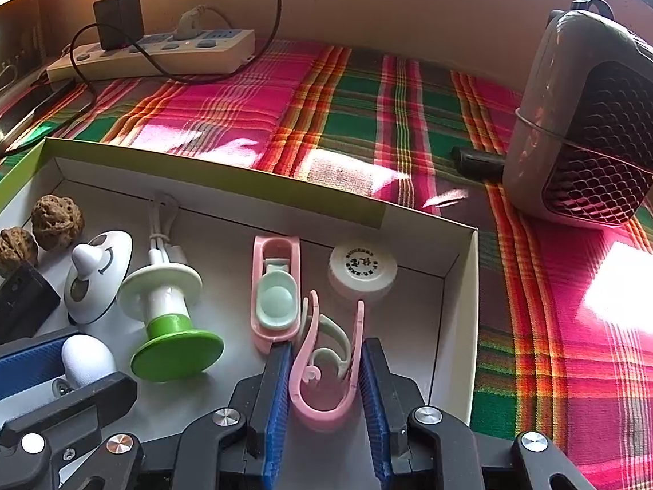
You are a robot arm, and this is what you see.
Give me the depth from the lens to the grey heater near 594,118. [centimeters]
Roughly 13 cm.

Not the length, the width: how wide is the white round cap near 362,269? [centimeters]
3 cm, roughly.

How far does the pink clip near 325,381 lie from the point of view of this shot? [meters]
Maybe 0.12 m.

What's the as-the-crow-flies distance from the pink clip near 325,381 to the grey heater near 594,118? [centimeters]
Around 18 cm, point to point.

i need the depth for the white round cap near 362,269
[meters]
0.13 m or so.

